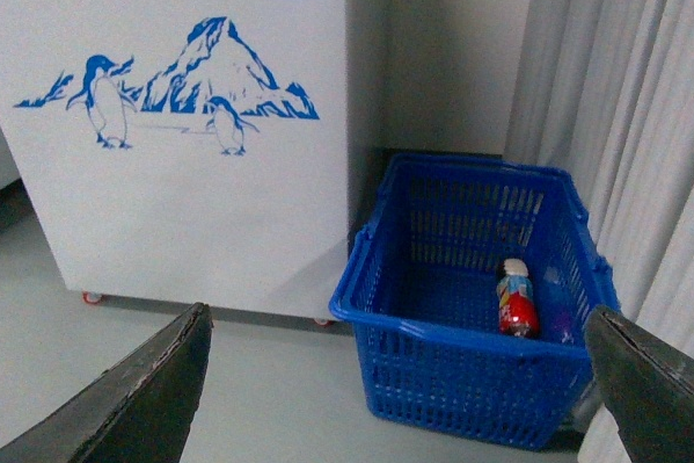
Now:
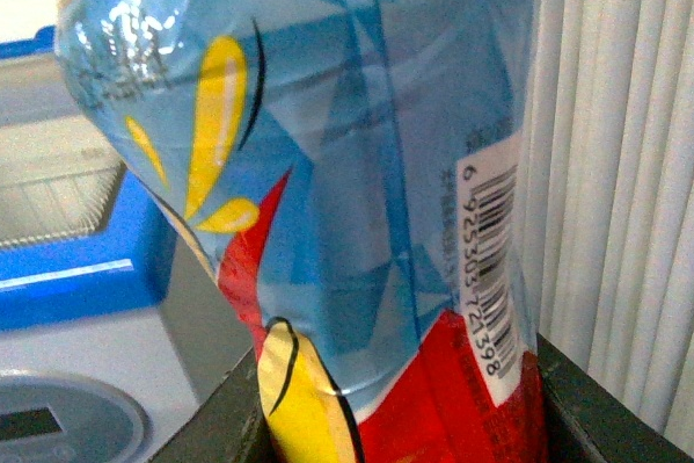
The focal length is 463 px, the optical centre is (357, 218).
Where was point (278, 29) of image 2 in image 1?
out of view
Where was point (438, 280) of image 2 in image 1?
out of view
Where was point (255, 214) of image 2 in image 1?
out of view
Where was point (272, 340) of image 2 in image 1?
moved
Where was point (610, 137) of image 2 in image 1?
out of view
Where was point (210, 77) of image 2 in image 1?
out of view
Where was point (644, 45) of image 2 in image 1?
out of view
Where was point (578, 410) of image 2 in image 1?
on the gripper
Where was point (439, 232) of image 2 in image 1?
out of view
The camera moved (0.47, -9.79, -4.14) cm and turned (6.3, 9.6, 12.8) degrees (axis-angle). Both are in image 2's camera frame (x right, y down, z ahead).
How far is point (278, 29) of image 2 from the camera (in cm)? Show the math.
In image 1: out of view, so can't triangulate
Estimated depth ≈ 5.3 cm
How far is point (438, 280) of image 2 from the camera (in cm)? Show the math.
In image 1: out of view, so can't triangulate
Estimated depth ≈ 6.2 cm
